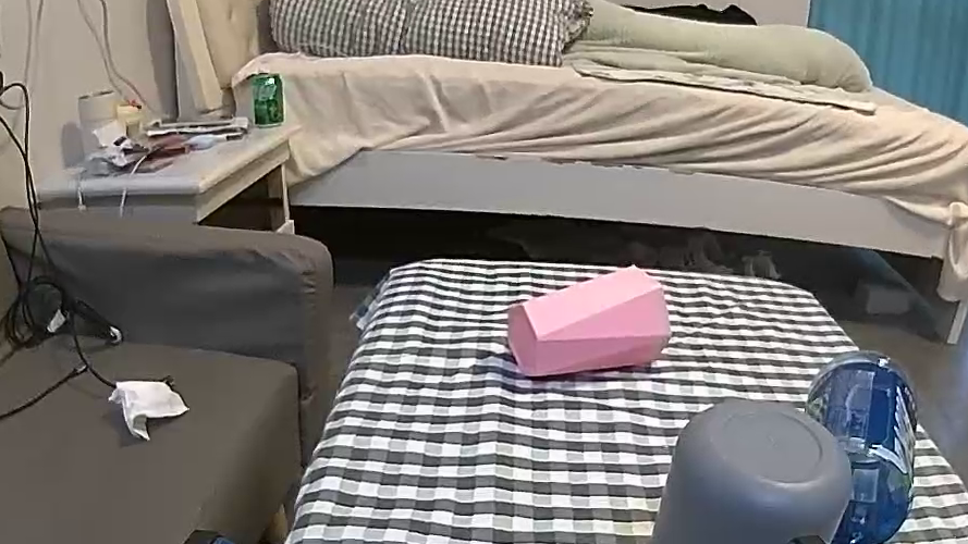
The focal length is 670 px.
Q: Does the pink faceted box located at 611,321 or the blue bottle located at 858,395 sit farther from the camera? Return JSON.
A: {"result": "pink faceted box"}
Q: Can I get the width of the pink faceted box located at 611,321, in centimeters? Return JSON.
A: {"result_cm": 5.8}
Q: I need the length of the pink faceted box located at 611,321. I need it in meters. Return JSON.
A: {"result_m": 0.107}
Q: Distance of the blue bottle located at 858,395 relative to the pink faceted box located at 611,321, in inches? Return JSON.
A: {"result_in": 6.6}
